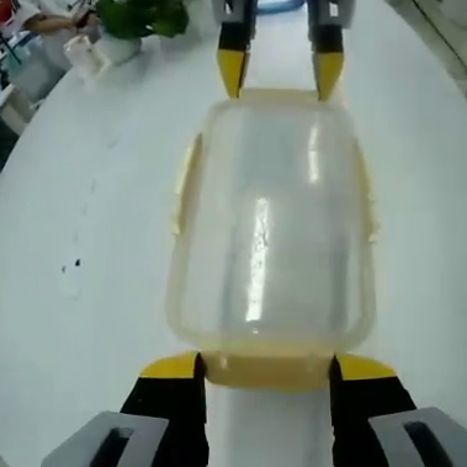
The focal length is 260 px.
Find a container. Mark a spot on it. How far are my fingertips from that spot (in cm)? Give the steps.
Where the fingertips would meet: pixel (260, 333), depth ≈ 12.4 cm
Container: pixel (272, 287), depth ≈ 18.3 cm
Forward = object depth - fingertip depth = 18.3 - 12.4 = 5.9 cm
Right of the fingertips ≈ 0.8 cm
Down from the fingertips ≈ -1.1 cm
Total distance = √(forward² + right² + down²) = √(5.9² + 0.8² + (-1.1)²) = 6.1 cm
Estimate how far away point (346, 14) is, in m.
0.132
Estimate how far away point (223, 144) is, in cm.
23.1
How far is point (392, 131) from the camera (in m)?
0.294
